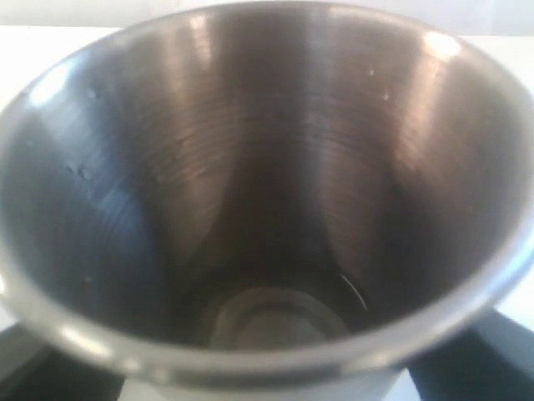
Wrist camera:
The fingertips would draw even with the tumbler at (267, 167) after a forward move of 2.9 centimetres.
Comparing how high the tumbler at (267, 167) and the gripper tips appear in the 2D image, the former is higher.
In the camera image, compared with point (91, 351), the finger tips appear higher.
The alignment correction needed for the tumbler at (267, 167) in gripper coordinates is 0.1 centimetres to the left and 3.0 centimetres up.
